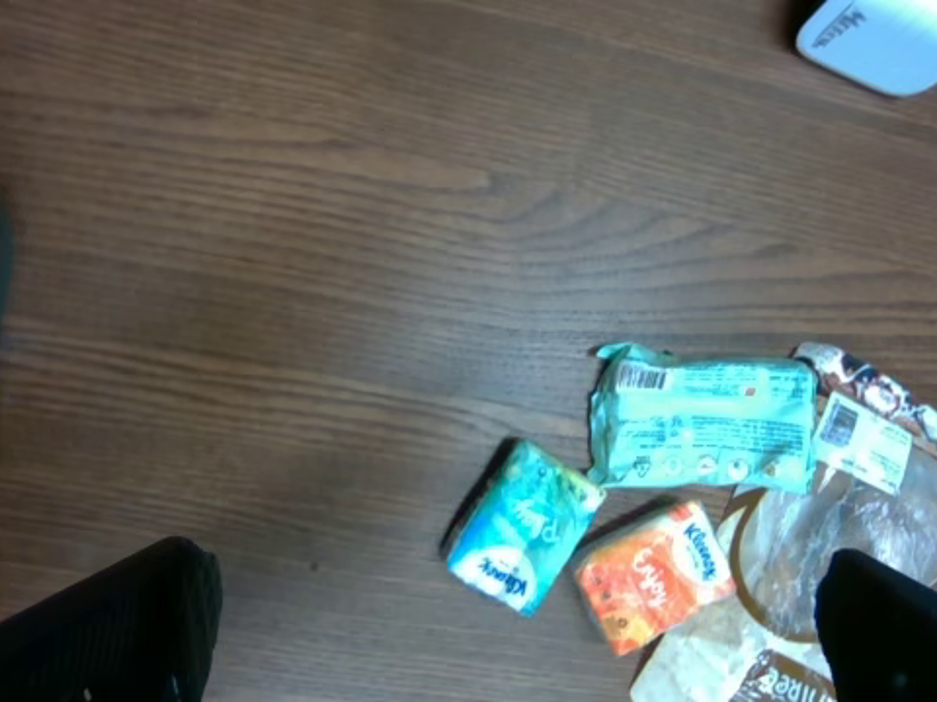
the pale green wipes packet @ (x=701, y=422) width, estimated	6.4 centimetres.
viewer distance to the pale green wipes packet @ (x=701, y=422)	33.1 centimetres.
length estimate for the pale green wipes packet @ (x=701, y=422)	11.5 centimetres.
